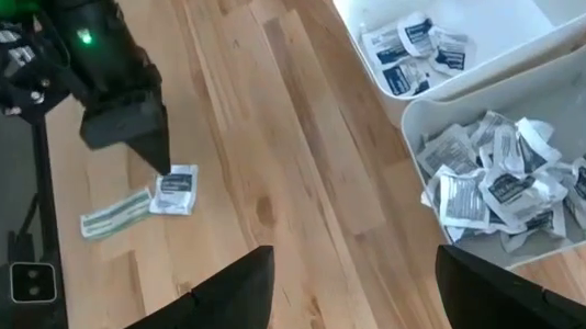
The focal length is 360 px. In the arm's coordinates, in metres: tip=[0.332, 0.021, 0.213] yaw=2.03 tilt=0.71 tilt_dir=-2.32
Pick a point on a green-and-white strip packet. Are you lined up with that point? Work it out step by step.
Green-and-white strip packet: pixel (104, 223)
Where the gripper would land if lowered vertically: (410, 288)
Offset right in the picture ≈ -0.333 m
Offset up in the picture ≈ 0.072 m
Picture right, in the arm's axes = (cos(yaw), sin(yaw)) = (cos(2.03), sin(2.03)) = (-0.443, 0.896)
Picture up, in the arm's axes = (-sin(yaw), cos(yaw)) = (-0.896, -0.443)
Move = offset right × picture right + offset up × picture up = -0.333 × (-0.443, 0.896) + 0.072 × (-0.896, -0.443) = (0.083, -0.330) m
Target = tip + move = (0.332, 0.021) + (0.083, -0.330) = (0.415, -0.309) m
Distance to move = √(0.083² + (-0.330)²) = 0.340 m
Lined up (within 0.02 m)? 0.340 ≥ 0.02, so no
